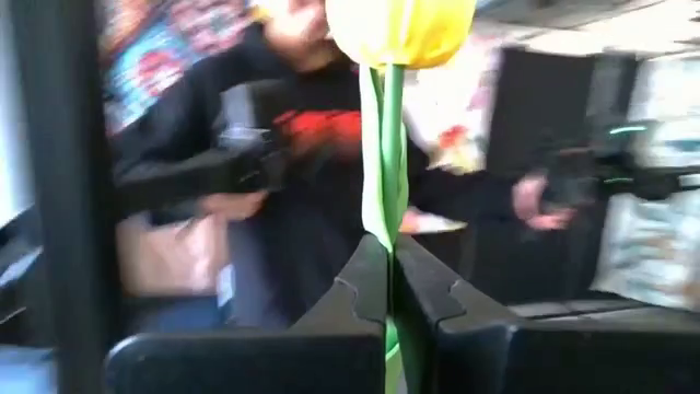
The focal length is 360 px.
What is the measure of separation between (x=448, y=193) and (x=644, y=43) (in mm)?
3195

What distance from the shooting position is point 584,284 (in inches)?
100.31

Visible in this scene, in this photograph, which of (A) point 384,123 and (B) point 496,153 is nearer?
(A) point 384,123

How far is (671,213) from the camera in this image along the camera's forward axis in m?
2.385

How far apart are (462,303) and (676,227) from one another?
321.7cm

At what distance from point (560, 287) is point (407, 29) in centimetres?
290.1

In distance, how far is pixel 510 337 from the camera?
4.0cm

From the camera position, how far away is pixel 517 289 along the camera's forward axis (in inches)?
93.79

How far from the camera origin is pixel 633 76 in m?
2.278

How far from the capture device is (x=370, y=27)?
98 millimetres

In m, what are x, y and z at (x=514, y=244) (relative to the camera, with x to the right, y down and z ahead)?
(1.074, 0.327, 2.279)

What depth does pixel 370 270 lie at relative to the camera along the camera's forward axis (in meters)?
0.079

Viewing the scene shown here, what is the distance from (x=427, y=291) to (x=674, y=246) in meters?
3.245

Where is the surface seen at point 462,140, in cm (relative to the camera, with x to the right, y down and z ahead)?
(63.6, -29.8, 197.9)

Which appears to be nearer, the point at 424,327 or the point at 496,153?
the point at 424,327

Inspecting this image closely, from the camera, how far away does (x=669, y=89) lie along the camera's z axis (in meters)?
2.283

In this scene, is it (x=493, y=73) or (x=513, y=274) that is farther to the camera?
(x=513, y=274)
